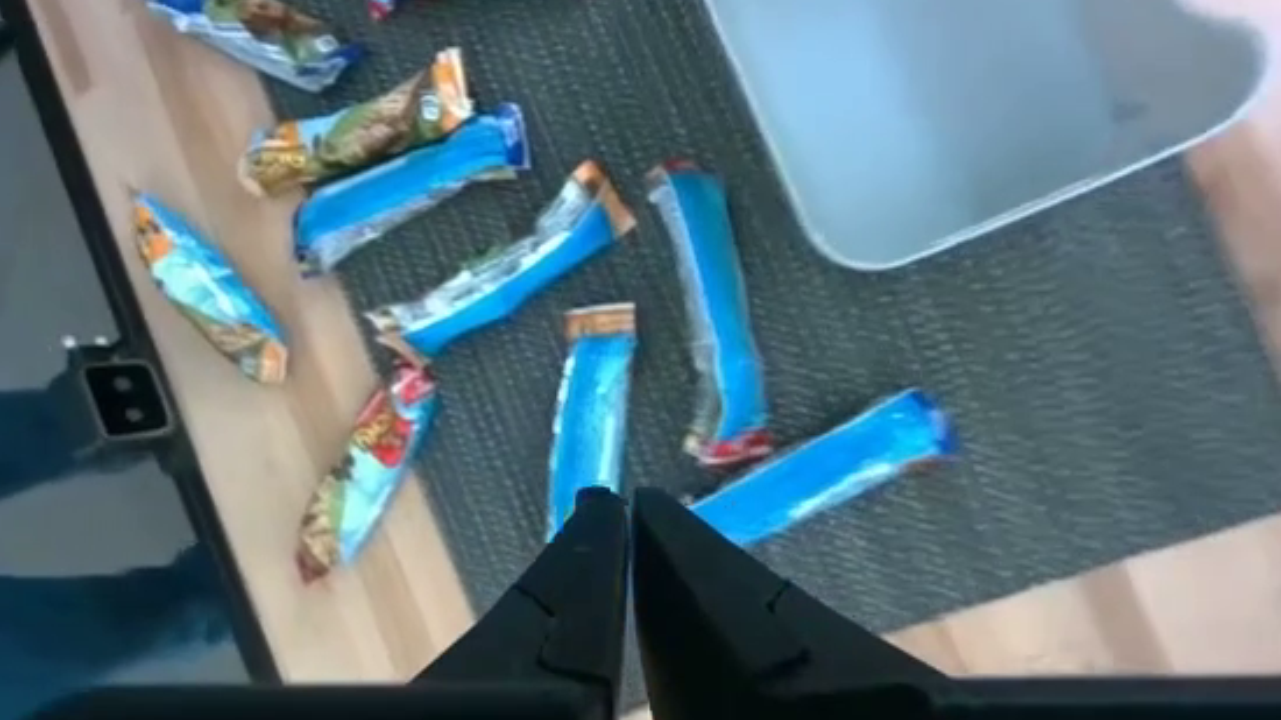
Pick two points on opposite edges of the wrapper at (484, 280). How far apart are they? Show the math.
Real span ≈ 12.9 cm
Opposite edges: (391, 345), (616, 191)
Span in the image = sqrt((616 - 391)^2 + (345 - 191)^2) = 273 px
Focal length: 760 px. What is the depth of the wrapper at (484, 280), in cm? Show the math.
Distance from the camera = focal length * real span / span in the image = 760 * 12.9 / 273 = 35.9 cm
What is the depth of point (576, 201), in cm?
33.0
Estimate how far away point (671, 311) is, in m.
0.350
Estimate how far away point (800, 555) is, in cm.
34.0
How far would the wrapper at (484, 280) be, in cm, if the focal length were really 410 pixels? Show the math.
Distance from the camera = focal length * real span / span in the image = 410 * 12.9 / 273 = 19.4 cm
